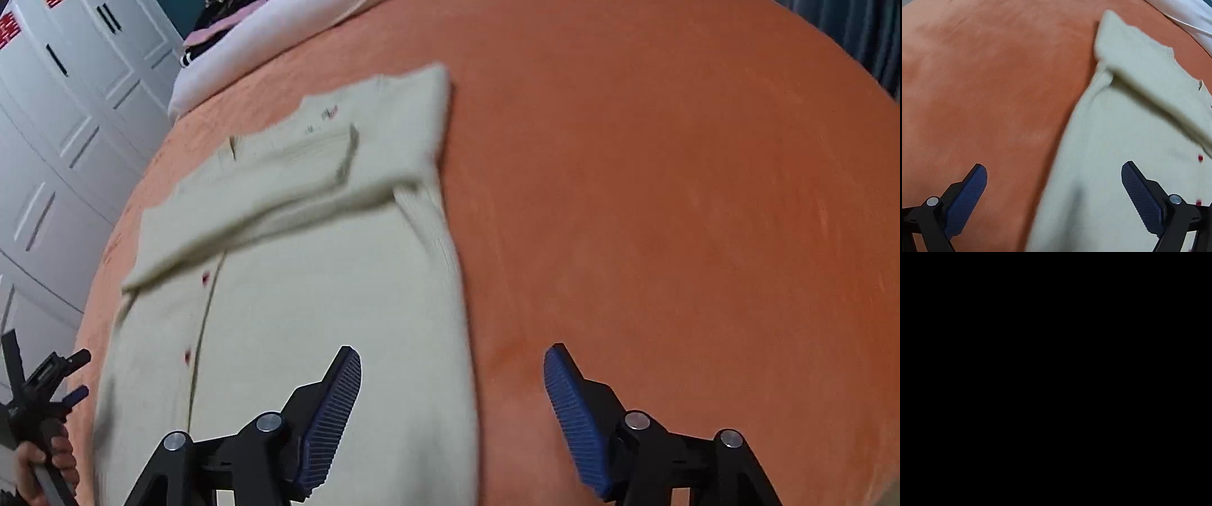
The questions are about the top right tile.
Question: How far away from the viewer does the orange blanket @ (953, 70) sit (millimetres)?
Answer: 153

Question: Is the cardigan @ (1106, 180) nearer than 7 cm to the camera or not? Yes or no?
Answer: no

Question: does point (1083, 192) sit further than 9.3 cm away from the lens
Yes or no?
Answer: yes

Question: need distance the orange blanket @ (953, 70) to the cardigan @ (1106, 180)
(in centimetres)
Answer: 18.8

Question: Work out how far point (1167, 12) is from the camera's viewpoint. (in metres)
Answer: 0.589

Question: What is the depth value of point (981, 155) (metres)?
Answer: 0.134

